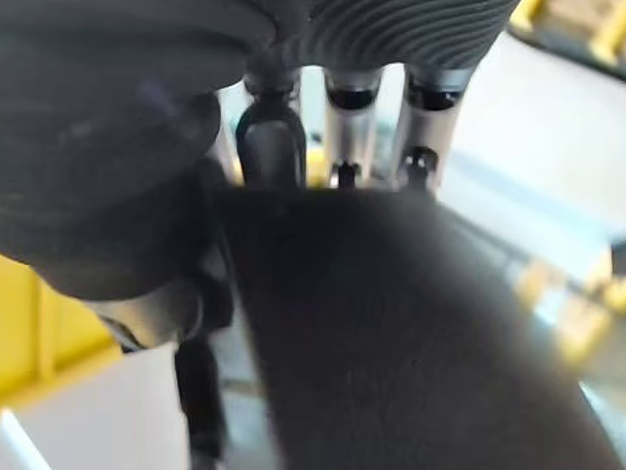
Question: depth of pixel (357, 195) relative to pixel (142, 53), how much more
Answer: 1.4 inches

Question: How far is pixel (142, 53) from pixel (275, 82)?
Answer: 2.6 inches

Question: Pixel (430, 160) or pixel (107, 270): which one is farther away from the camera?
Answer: pixel (430, 160)

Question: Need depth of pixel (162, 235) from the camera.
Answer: 2.6 inches

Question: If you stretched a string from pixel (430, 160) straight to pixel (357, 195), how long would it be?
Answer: 2.2 inches

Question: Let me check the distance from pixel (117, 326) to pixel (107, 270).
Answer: 1.0 inches

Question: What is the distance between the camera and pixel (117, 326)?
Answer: 3.3 inches

